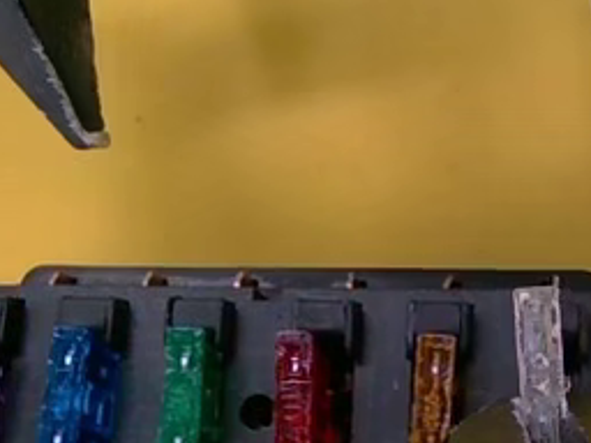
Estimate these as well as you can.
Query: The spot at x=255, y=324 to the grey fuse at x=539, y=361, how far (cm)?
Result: 4.6 centimeters
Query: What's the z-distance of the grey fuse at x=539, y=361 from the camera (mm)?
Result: 98 millimeters
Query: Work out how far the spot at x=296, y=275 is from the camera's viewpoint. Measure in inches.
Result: 5.7 inches
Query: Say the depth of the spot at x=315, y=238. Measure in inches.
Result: 6.2 inches
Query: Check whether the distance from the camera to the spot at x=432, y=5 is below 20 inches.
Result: yep
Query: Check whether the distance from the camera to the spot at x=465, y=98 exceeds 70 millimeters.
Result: yep
